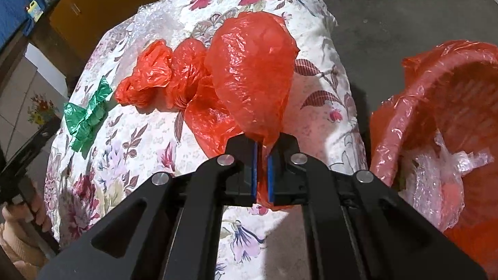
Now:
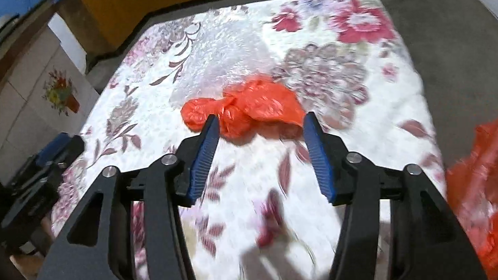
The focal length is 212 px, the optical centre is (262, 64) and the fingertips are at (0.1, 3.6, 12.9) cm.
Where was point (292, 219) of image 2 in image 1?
[182, 163]
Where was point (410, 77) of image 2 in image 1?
[304, 21]
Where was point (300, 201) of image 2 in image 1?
[188, 147]
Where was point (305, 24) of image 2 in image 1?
out of view
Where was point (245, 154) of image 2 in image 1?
[154, 114]
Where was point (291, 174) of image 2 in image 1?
[183, 125]
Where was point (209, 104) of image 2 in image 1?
[129, 80]
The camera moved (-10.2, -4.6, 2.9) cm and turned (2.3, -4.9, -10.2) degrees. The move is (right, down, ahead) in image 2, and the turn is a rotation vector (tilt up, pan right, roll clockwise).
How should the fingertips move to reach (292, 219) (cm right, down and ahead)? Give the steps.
Match in image 1: (182, 163)
Lens distortion: too large to triangulate
Estimated depth: about 14.4 cm
Right of the camera: about 2.6 cm
Down from the camera: about 13.3 cm
From the fingertips = (right, down, depth) - fingertips = (2.6, 13.3, 14.4) - (0.1, 3.6, 12.9) = (2.5, 9.7, 1.5) cm
Between the fingers? no
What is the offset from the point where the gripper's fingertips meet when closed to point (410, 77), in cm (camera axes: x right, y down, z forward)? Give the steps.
Match in image 1: (304, 21)
Lens distortion: too large to triangulate
Estimated depth: about 21.2 cm
Right of the camera: about 18.1 cm
Down from the camera: about 1.6 cm
From the fingertips = (right, down, depth) - fingertips = (18.1, 1.6, 21.2) - (0.1, 3.6, 12.9) = (18.0, -2.0, 8.3) cm
Between the fingers? no
